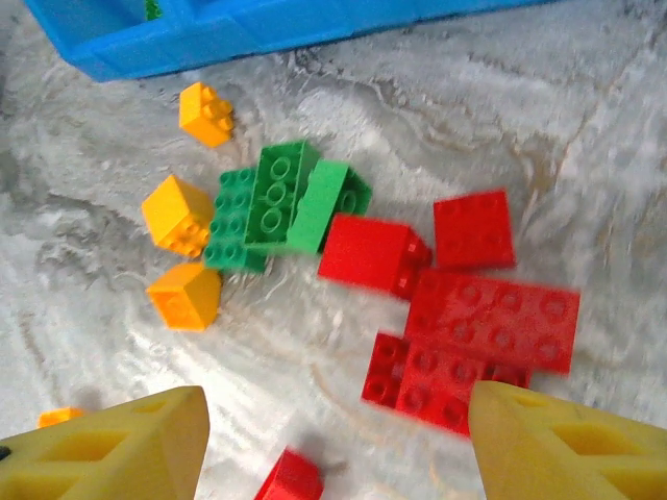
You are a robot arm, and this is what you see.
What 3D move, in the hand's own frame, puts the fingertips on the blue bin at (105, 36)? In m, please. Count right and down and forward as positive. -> -0.180, -0.089, 0.288
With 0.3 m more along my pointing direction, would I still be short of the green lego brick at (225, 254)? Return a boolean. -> False
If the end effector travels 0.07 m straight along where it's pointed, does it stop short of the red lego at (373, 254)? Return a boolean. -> True
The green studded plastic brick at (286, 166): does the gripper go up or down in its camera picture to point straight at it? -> up
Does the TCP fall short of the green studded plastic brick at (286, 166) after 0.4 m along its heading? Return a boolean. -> False
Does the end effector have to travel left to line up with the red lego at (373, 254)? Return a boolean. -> False
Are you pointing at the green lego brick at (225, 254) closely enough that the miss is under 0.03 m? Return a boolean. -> False
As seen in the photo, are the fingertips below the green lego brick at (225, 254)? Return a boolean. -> True
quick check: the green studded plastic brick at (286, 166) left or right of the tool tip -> left
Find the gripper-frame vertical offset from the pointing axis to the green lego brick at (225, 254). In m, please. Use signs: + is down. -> 0.030
